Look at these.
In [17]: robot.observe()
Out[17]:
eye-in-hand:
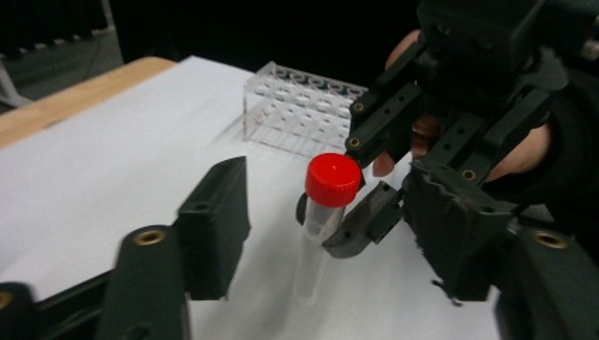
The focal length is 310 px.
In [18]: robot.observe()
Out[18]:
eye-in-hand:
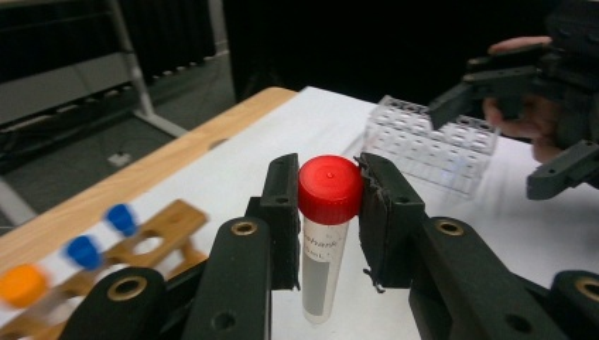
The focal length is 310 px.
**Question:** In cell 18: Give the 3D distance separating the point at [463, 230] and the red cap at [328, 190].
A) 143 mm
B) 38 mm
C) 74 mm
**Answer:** B

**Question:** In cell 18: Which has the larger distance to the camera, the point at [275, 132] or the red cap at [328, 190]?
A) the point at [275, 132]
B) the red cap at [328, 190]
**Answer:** A

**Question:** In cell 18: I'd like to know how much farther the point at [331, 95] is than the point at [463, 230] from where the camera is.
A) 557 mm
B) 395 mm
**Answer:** A

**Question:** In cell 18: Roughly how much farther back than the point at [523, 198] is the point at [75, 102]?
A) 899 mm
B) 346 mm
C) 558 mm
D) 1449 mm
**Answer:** D

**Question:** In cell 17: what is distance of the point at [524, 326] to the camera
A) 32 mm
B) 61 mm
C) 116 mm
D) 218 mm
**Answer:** B

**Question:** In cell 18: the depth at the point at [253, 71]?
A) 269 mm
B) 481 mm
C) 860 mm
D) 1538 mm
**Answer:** D

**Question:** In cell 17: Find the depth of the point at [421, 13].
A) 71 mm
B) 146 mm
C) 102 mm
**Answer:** B

